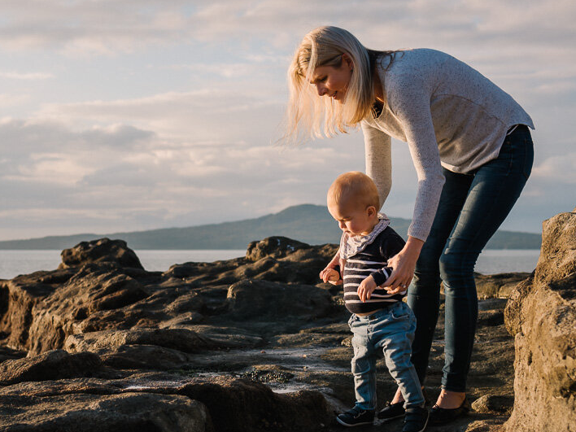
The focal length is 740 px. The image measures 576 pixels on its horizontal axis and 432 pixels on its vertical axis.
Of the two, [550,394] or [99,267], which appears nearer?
[550,394]

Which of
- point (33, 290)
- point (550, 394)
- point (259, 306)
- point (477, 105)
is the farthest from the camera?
point (33, 290)

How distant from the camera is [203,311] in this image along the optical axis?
33.5ft

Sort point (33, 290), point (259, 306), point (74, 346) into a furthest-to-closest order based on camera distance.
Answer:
point (33, 290)
point (259, 306)
point (74, 346)

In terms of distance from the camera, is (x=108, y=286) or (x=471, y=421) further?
(x=108, y=286)

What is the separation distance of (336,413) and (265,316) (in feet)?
16.1

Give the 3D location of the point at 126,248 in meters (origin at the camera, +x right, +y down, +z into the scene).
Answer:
(-3.93, 0.79, 17.68)

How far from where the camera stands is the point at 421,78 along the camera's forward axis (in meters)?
4.23

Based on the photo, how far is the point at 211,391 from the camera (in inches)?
173

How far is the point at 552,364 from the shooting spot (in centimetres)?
319

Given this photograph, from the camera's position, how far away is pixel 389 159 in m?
4.99

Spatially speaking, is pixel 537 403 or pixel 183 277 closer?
pixel 537 403

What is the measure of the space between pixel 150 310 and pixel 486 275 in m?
6.30

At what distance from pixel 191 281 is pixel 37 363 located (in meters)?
7.66

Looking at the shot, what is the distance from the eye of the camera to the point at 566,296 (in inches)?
133

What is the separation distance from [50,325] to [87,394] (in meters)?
6.88

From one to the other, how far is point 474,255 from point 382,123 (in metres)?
0.95

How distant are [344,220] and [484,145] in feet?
3.08

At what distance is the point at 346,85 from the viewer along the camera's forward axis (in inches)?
168

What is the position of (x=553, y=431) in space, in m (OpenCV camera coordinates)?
(1.10, 0.90, 3.21)

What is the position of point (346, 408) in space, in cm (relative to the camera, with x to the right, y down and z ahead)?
(43, 143, 558)

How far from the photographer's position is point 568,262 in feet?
14.5

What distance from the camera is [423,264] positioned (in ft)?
15.6
